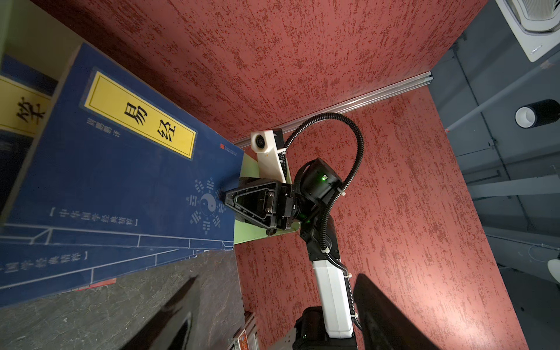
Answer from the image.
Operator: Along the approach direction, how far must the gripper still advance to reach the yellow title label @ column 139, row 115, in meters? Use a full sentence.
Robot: Depth-wise, along the approach, the yellow title label @ column 139, row 115 lies in front of the fingers by 0.109 meters.
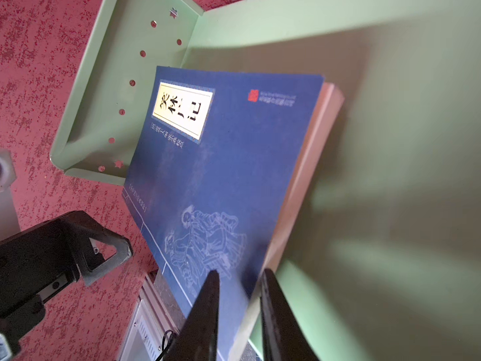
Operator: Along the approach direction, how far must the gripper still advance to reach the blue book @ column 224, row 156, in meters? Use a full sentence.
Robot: Depth-wise, along the approach, the blue book @ column 224, row 156 lies in front of the fingers by 0.046 meters.
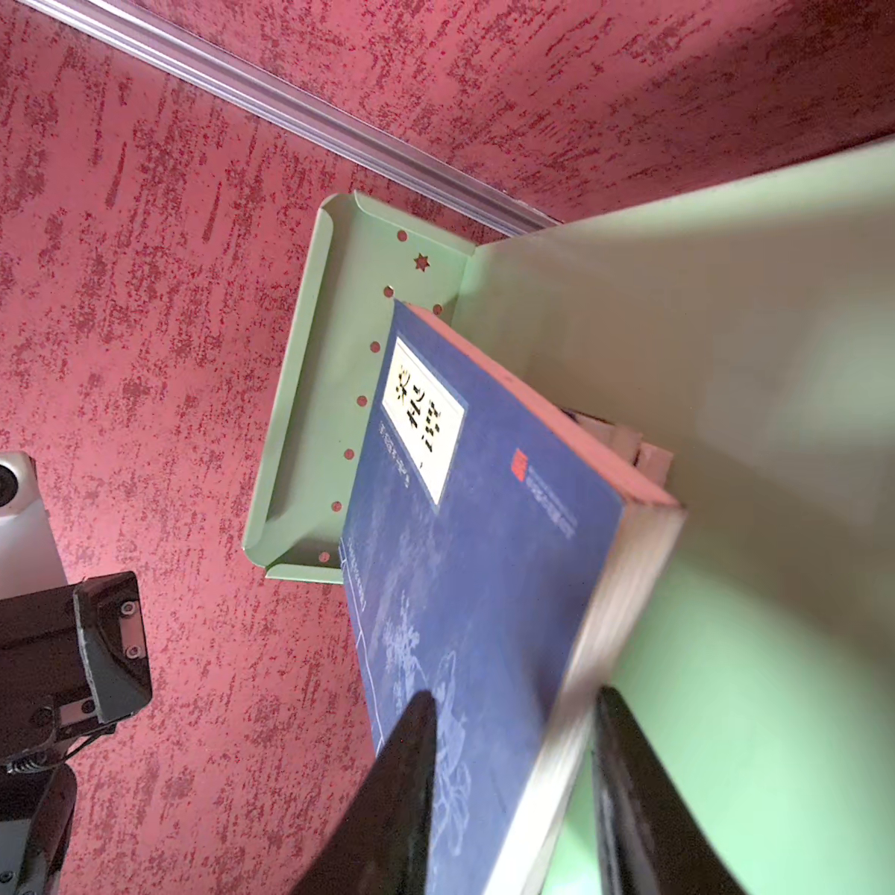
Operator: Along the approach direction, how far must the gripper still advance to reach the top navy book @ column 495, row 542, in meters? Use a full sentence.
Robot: Depth-wise, along the approach, the top navy book @ column 495, row 542 lies in front of the fingers by 0.028 meters.
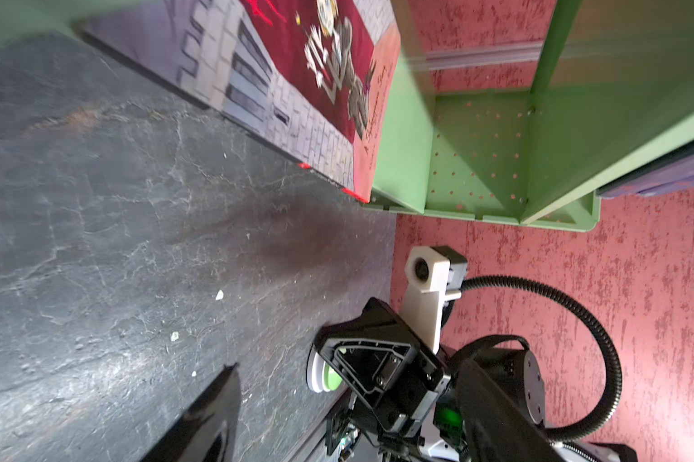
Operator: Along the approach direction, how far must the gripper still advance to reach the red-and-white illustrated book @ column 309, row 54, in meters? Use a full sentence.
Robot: Depth-wise, along the approach, the red-and-white illustrated book @ column 309, row 54 lies in front of the fingers by 0.105 meters.
